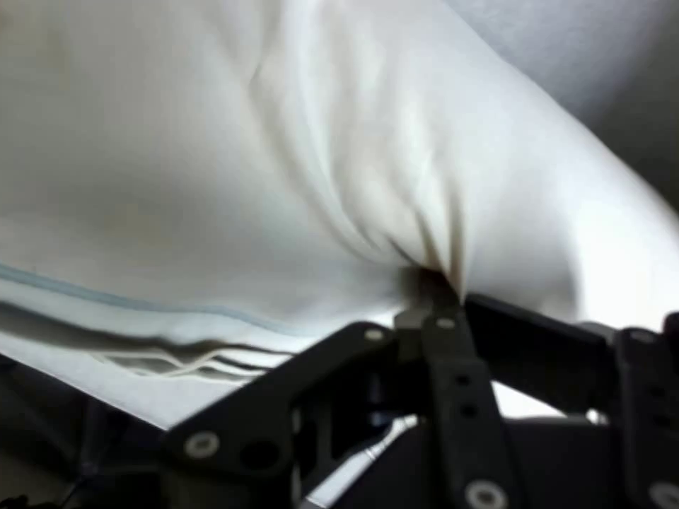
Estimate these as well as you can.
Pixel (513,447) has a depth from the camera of 3.2in.
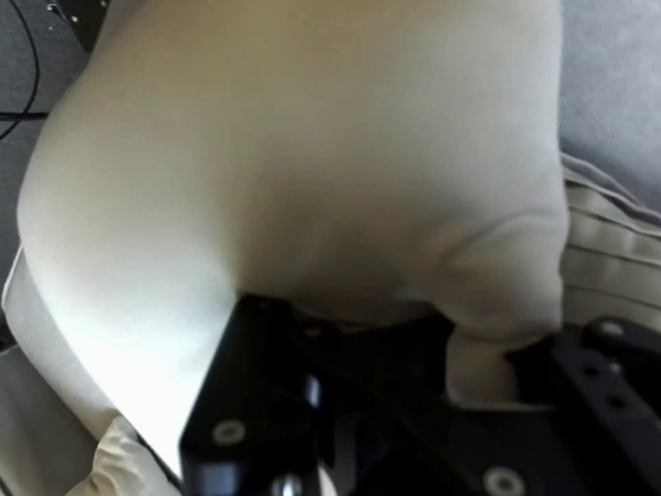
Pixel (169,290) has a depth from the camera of 5.5in.
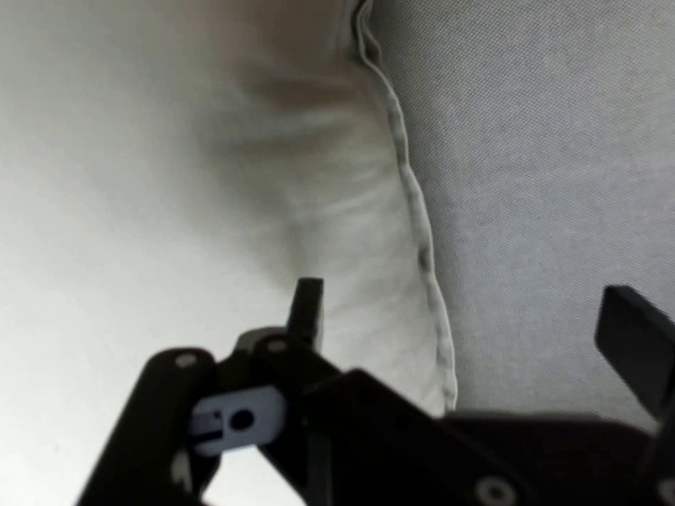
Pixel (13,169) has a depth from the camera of 8.0in.
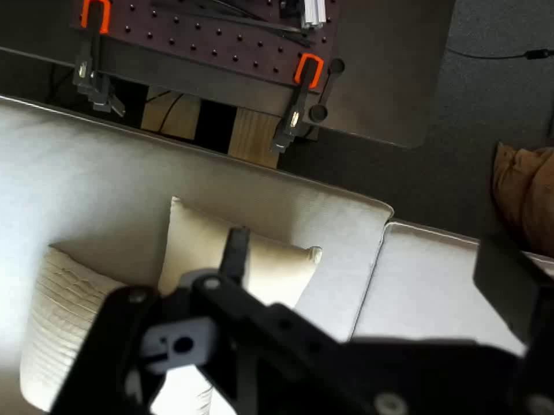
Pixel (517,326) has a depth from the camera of 5.2in.
